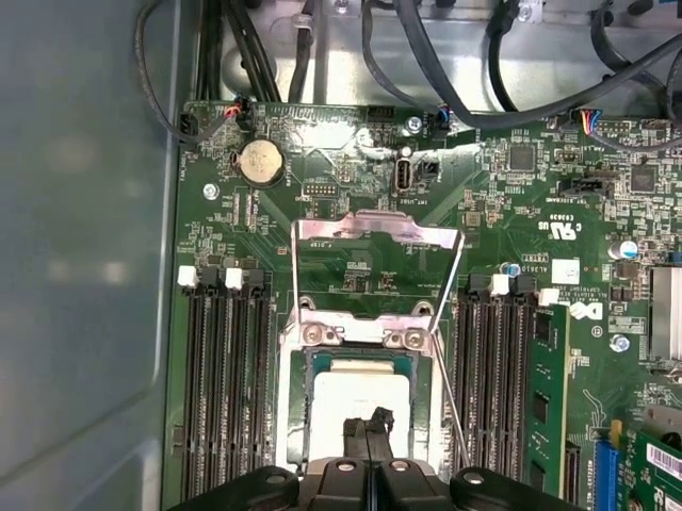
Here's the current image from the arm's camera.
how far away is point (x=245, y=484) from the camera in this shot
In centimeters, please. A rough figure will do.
That's 10 cm.
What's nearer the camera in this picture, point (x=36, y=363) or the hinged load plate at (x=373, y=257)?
Closer: point (x=36, y=363)
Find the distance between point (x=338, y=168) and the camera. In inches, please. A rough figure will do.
Its depth is about 8 in.
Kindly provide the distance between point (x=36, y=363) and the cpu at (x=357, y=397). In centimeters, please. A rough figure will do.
About 12 cm.
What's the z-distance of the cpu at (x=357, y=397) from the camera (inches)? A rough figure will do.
Around 7 in.
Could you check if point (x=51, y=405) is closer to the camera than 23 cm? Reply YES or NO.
YES
